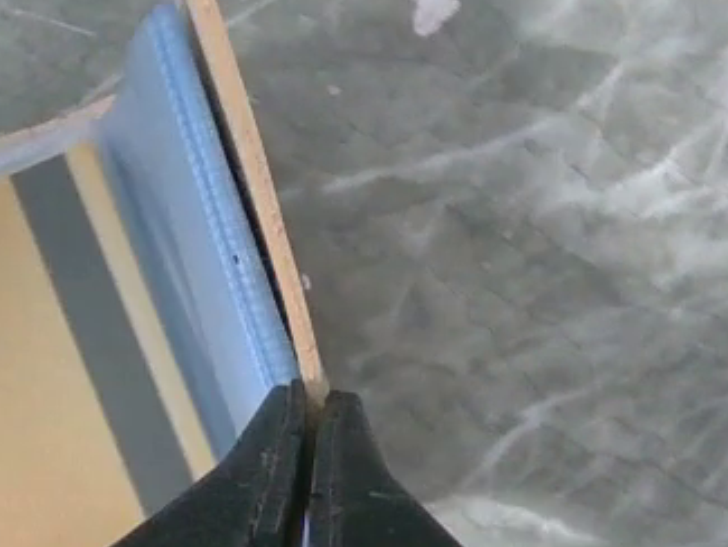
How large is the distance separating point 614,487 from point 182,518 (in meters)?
0.119

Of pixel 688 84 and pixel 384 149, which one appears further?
pixel 384 149

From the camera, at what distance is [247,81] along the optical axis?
0.735ft

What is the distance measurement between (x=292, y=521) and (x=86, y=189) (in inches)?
4.93

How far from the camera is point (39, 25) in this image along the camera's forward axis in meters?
0.246

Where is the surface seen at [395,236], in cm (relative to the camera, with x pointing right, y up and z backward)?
(0.7, 0.8, -20.9)

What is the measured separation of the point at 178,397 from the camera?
205mm

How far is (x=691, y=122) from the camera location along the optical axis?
7.50 inches

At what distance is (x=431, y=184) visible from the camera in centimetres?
20.7

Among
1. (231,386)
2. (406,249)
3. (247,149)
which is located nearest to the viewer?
(247,149)

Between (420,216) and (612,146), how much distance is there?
4.2 centimetres

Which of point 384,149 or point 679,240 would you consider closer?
point 679,240

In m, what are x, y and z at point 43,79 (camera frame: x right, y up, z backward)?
(-0.081, 0.049, -0.244)

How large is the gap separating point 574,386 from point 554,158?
0.046 m

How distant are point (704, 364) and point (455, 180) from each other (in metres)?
0.062

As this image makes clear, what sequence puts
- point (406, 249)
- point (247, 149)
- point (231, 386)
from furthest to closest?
point (406, 249) → point (231, 386) → point (247, 149)

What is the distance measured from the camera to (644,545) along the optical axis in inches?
7.31

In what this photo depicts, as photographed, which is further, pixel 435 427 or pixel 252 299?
pixel 435 427

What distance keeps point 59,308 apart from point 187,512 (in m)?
0.122

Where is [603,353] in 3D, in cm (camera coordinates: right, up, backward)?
(4.7, -1.6, -19.2)

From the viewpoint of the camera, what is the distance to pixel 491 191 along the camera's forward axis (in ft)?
0.664

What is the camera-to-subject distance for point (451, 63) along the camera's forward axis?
208 millimetres

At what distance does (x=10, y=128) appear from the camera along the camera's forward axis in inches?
9.68
